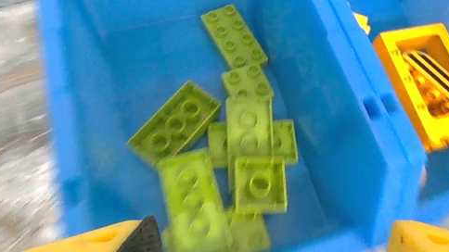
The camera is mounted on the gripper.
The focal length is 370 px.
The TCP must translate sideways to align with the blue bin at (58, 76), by 9.9 centimetres left.
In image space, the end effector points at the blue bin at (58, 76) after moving up.
